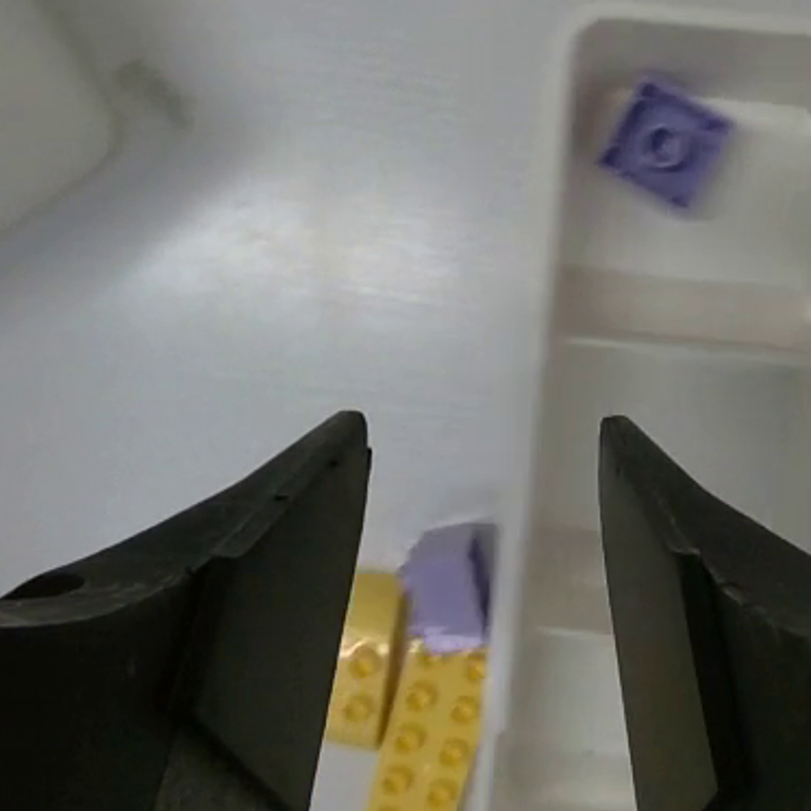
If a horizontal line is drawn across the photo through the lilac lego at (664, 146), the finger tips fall below it.
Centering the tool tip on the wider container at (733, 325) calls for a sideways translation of 7.7 cm right.
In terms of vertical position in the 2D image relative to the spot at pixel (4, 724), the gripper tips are further up.
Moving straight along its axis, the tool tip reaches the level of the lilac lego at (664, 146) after 13.1 cm.
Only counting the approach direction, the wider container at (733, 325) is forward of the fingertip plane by 9.9 cm.
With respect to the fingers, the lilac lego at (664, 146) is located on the right.
